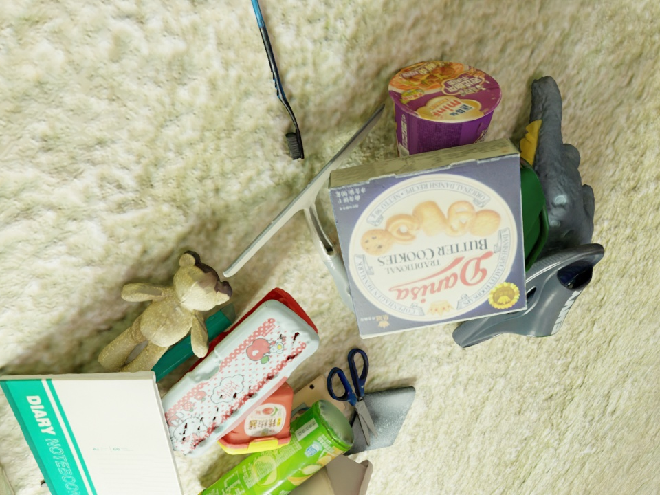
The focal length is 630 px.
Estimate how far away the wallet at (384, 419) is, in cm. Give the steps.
Edges: (345, 454), (414, 388)
Real size parallel to the image plane ~ 14.2 cm
Size in pixels = sqrt((414 - 345)**2 + (454 - 388)**2) = 95 px
Distance = focal length * real size / size in pixels = 630 * 14.2 / 95 = 94.2 cm
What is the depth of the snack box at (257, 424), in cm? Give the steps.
Edges: (223, 449), (292, 389)
Real size parallel to the image plane ~ 11.0 cm
Size in pixels = sqrt((292 - 223)**2 + (449 - 389)**2) = 91 px
Distance = focal length * real size / size in pixels = 630 * 11.0 / 91 = 76.2 cm
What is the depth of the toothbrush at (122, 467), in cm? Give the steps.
Edges: (81, 470), (177, 470)
Real size parallel to the image plane ~ 11.3 cm
Size in pixels = 177 - 81 = 96 px
Distance = focal length * real size / size in pixels = 630 * 11.3 / 96 = 74.2 cm
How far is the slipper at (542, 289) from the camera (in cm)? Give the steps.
Edges: (463, 348), (592, 243)
Real size parallel to the image plane ~ 22.2 cm
Size in pixels = sqrt((592 - 463)**2 + (348 - 243)**2) = 166 px
Distance = focal length * real size / size in pixels = 630 * 22.2 / 166 = 84.3 cm
